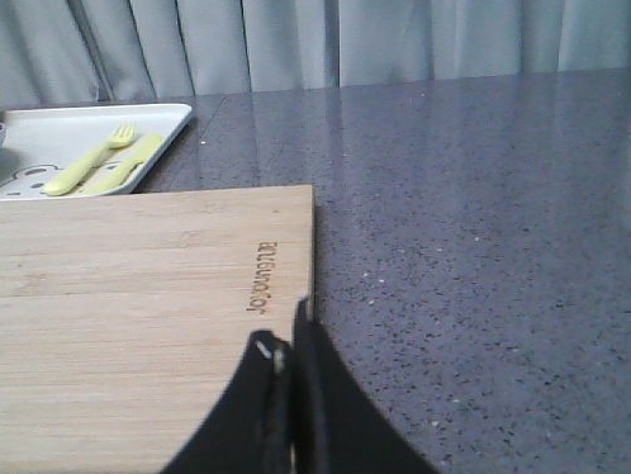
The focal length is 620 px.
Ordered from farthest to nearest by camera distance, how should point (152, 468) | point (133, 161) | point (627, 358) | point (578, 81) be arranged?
point (578, 81) → point (133, 161) → point (627, 358) → point (152, 468)

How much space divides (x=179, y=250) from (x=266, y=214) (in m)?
0.061

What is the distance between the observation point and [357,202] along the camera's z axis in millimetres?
428

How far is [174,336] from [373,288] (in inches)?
4.28

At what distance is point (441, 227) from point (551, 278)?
78 millimetres

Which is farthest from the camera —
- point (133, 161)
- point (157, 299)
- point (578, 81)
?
point (578, 81)

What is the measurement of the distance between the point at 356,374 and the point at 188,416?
7.4 centimetres

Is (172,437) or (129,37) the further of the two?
(129,37)

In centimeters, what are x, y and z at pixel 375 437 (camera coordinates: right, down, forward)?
(0.7, 2.4, 7.8)

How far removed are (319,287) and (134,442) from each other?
0.138m

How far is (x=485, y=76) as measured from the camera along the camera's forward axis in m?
0.747

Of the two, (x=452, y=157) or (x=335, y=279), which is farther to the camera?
(x=452, y=157)

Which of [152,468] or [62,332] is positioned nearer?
[152,468]

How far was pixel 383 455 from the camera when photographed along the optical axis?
7.5 centimetres

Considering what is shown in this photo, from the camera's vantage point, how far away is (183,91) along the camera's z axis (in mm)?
767

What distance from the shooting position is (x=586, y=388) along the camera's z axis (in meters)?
0.252

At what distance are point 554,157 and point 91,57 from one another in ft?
1.785

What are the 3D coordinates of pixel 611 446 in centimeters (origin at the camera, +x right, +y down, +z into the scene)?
(10.0, 7.1, 22.5)

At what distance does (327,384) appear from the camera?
0.300ft

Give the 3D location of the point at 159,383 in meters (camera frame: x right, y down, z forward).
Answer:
(-0.060, 0.056, 0.239)

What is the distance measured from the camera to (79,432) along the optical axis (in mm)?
218

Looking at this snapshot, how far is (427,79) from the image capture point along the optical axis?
0.753 metres

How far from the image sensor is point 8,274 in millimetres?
324
